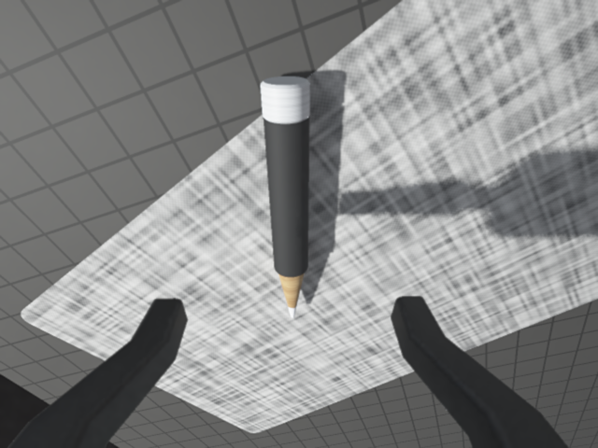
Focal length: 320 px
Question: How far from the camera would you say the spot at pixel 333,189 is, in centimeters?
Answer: 15.7 cm.

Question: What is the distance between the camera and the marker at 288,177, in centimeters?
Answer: 13.2 cm.

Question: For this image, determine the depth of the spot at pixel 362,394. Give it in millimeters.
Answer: 272 mm.

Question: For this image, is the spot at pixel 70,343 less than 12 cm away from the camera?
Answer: No.

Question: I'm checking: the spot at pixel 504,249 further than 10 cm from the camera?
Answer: Yes.

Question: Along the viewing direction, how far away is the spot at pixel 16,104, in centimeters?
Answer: 13.1 cm.

